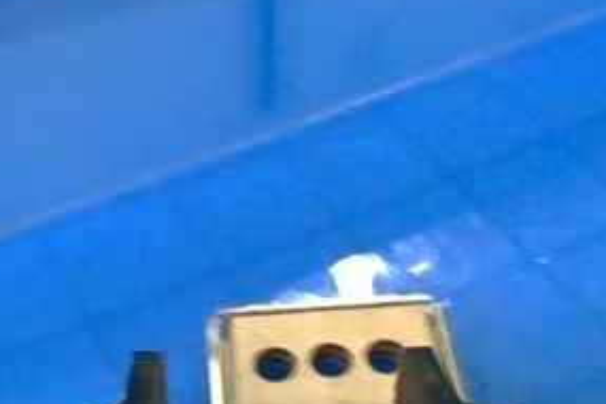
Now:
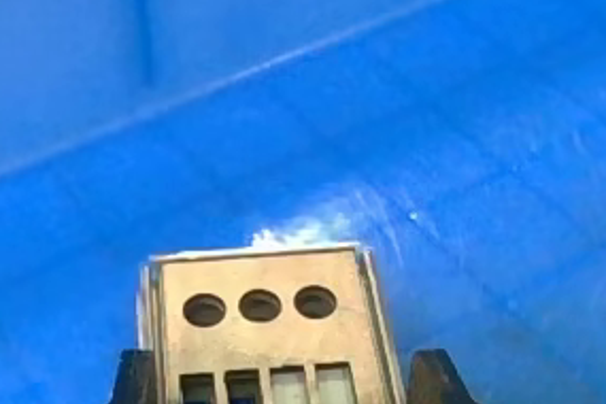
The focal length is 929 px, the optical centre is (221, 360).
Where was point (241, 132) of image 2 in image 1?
[360, 161]
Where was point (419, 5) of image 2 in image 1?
[548, 31]
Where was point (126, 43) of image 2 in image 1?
[249, 67]
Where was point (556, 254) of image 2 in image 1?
out of view
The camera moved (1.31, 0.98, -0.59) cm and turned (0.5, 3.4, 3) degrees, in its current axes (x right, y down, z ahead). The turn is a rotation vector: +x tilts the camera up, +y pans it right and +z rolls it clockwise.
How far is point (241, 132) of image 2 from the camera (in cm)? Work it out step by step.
Match in image 1: (360, 161)
Lens distortion: small
Corrected for the turn = (360, 161) rotated by (-0.5, -3.4, -3) degrees = (294, 165)
Shift in x = 294 - 241 = 53 px
Pixels from centre = 294 - 221 = 73 px
Depth = (focal length * move right - pixels from centre * move ahead) / shift = (929 * 1.31 - 73 * (-0.59)) / 53 = (1216.99 - (-43.07)) / 53 = 1260.06 / 53 = 23.8 cm
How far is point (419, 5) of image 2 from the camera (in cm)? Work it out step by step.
Match in image 1: (548, 31)
Lens distortion: small
Corrected for the turn = (548, 31) rotated by (-0.5, -3.4, -3) degrees = (469, 31)
Shift in x = 469 - 419 = 50 px
Pixels from centre = 469 - 221 = 248 px
Depth = (focal length * move right - pixels from centre * move ahead) / shift = (929 * 1.31 - 248 * (-0.59)) / 50 = (1216.99 - (-146.32)) / 50 = 1363.31 / 50 = 27.3 cm
